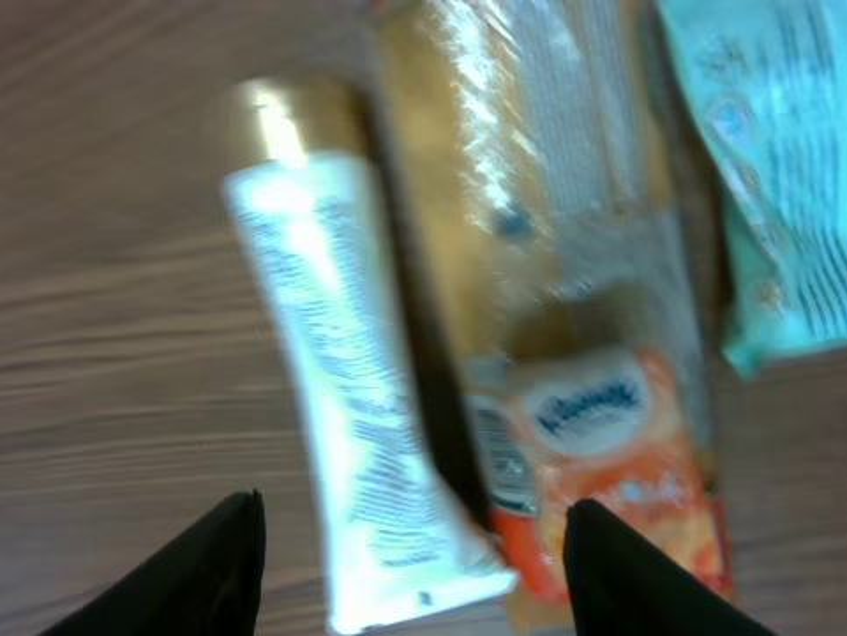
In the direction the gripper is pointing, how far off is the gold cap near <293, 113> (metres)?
0.109 m more.
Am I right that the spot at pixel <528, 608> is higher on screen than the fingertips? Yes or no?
No.
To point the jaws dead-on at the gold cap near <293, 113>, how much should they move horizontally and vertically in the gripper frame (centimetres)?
Aligning the claw with the gold cap near <293, 113> in the end effector's frame takes 3.8 cm left and 5.5 cm up.
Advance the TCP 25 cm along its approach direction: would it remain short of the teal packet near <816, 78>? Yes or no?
No.
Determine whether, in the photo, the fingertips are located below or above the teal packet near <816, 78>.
The fingertips appear below the teal packet near <816, 78> in the photo.
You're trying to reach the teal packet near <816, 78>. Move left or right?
Right, that's it.
